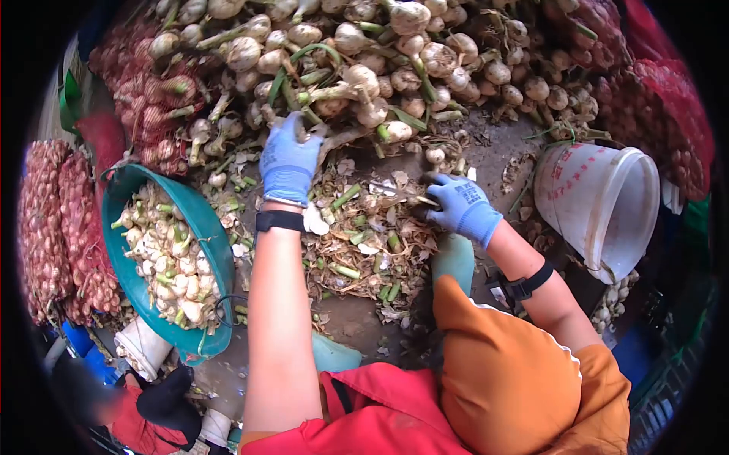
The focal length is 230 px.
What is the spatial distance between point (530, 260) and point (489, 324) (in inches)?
5.10

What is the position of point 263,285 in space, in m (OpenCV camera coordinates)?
(-0.128, 0.066, 0.250)

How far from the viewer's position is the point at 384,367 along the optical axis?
11.20 inches

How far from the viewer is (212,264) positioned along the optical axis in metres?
0.34

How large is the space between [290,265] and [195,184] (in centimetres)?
41.3

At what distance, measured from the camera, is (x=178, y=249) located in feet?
1.13

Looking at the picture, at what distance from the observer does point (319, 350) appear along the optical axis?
566mm

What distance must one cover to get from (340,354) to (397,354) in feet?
0.58

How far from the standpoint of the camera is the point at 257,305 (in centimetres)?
24.3

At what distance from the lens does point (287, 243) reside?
0.869 feet

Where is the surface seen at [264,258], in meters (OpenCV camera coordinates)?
(-0.127, 0.034, 0.256)

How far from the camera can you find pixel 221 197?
1.508ft

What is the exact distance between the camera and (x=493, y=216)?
32.3 centimetres

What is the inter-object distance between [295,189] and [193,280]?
335 millimetres

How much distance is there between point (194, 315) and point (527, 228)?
30.64 inches

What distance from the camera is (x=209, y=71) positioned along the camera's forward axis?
29.0 cm

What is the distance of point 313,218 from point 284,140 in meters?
0.20

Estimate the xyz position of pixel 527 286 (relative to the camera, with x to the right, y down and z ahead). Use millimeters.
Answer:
(233, 85, 284)
